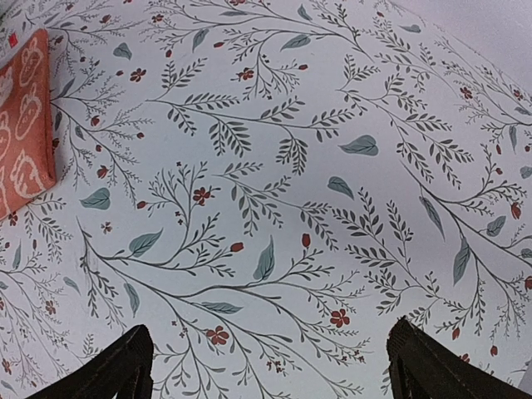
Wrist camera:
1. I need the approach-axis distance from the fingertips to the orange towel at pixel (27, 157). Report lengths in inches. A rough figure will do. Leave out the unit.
6
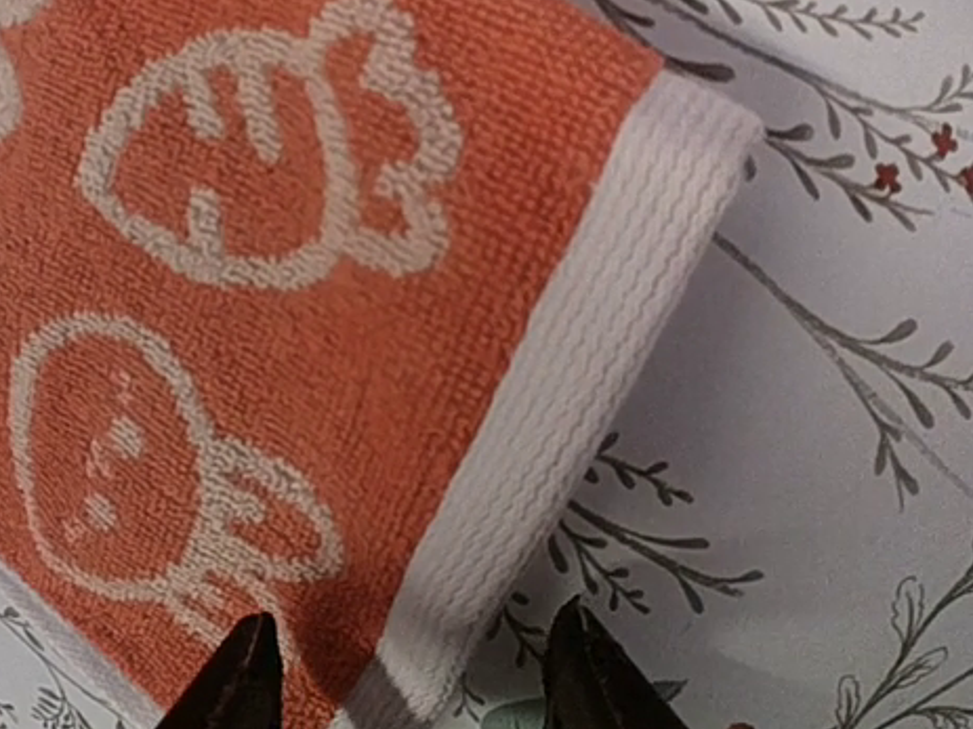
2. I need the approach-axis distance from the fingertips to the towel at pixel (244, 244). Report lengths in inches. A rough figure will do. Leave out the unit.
1
